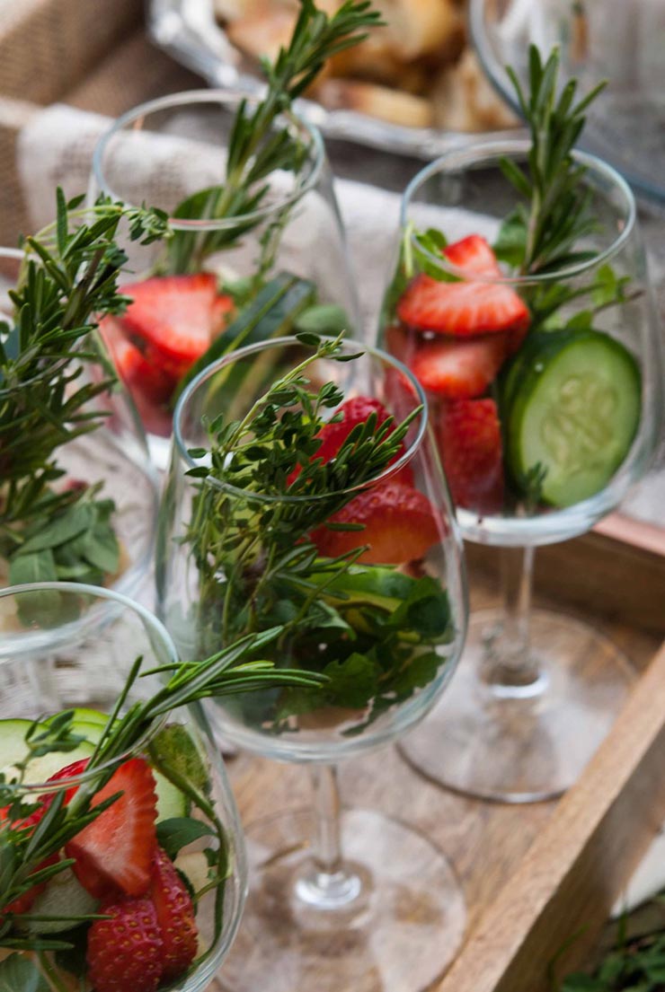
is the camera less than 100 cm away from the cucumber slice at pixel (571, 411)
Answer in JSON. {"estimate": true}
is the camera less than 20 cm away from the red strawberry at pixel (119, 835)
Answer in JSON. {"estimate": false}
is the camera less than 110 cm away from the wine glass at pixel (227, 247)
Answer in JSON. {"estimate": true}
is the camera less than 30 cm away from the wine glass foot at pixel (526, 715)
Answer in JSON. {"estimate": false}
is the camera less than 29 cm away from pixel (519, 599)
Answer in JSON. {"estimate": false}
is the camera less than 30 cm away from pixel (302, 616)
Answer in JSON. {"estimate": false}
